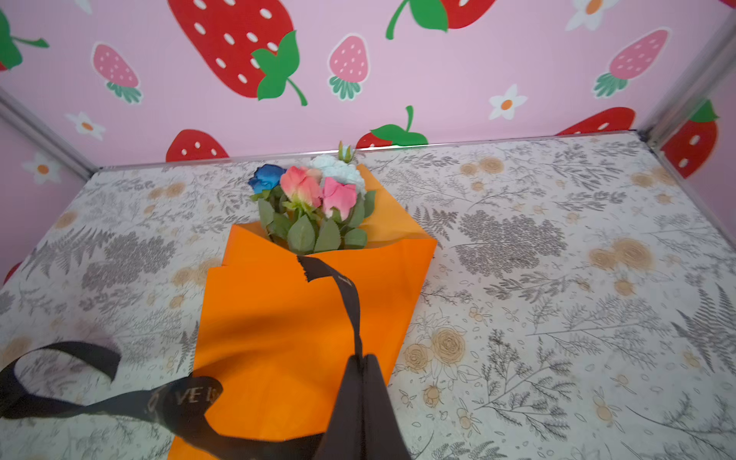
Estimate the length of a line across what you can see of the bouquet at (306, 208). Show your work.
Actual span ≈ 17.4 cm
Edges: (260, 222), (366, 190)
Span in pixels = sqrt((366 - 260)^2 + (222 - 190)^2) = 111 px
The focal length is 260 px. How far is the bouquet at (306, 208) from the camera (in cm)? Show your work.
Depth = focal length * actual span / span in pixels = 260 * 17.4 / 111 = 40.8 cm
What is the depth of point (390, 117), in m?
0.493
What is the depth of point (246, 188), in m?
0.501
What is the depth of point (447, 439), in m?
0.265
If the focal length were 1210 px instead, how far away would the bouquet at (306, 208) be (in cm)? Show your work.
Depth = focal length * actual span / span in pixels = 1210 * 17.4 / 111 = 189.7 cm
